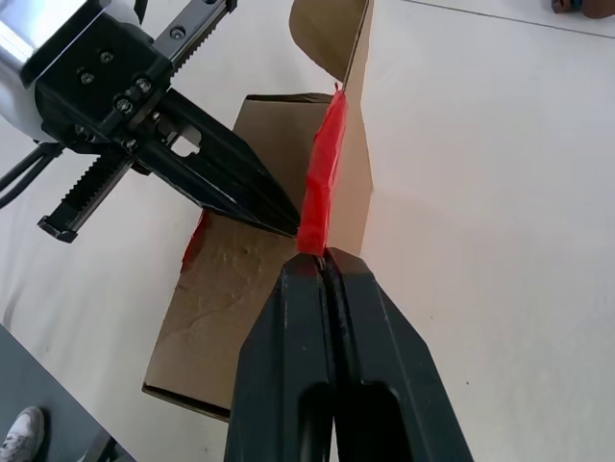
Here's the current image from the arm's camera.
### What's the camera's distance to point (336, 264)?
3.2 inches.

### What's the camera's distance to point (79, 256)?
11.8 inches.

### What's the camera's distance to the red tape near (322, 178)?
3.7 inches.

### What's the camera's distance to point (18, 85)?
4.9 inches.

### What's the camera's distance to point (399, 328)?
2.6 inches.

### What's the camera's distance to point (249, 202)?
5.9 inches.

